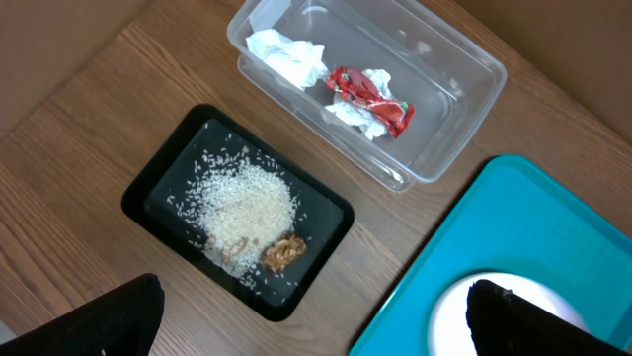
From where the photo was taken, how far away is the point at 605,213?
0.483 meters

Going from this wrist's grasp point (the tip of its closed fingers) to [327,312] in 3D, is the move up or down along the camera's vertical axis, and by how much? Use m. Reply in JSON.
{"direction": "down", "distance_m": 0.153}

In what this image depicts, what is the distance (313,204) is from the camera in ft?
1.520

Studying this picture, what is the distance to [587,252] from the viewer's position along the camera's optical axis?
0.472 metres

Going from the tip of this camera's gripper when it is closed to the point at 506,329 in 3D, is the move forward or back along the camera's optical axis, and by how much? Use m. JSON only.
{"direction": "back", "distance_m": 0.018}

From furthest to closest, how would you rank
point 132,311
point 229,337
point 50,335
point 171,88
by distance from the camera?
point 171,88 > point 229,337 > point 132,311 > point 50,335

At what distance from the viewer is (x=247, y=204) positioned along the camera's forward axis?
459mm

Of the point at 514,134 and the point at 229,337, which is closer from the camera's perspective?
the point at 229,337

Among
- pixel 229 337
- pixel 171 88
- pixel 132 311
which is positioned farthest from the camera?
pixel 171 88

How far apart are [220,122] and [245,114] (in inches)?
1.48

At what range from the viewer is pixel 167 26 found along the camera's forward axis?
48.9 centimetres

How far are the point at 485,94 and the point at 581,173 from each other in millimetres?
233

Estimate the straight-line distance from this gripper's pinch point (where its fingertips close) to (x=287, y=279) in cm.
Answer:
37.1

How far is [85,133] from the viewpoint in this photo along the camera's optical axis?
463 millimetres

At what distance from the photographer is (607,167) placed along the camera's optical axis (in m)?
0.493

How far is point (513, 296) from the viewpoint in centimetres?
7.9

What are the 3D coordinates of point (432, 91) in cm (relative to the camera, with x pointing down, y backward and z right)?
(-13.4, -49.0, 17.5)

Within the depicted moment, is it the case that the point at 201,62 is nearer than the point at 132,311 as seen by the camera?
No

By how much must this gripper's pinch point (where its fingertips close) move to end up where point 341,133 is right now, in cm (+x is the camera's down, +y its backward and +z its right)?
(-9.7, -35.7, 3.4)

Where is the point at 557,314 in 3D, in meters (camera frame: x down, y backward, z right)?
(0.196, -0.459, 0.347)

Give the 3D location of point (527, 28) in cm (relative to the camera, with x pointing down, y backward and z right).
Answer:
(-22.5, -47.3, 31.4)

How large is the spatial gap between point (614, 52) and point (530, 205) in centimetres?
22.3

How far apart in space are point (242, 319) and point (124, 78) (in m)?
0.392

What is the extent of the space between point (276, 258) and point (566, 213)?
0.436 metres

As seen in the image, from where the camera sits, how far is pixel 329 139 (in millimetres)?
475

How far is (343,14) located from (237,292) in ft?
1.455
